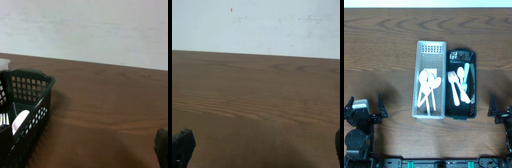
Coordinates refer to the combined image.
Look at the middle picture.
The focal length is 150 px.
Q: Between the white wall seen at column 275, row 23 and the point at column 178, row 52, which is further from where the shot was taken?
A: the point at column 178, row 52
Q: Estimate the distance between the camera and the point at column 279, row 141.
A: approximately 0.282 m
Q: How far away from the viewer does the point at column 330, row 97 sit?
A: approximately 0.385 m
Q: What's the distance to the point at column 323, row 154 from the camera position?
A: approximately 0.257 m
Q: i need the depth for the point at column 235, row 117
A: approximately 0.336 m
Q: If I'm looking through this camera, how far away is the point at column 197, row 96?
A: approximately 0.401 m
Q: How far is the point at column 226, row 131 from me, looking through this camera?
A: approximately 0.305 m
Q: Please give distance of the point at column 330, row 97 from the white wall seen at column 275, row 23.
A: approximately 0.318 m
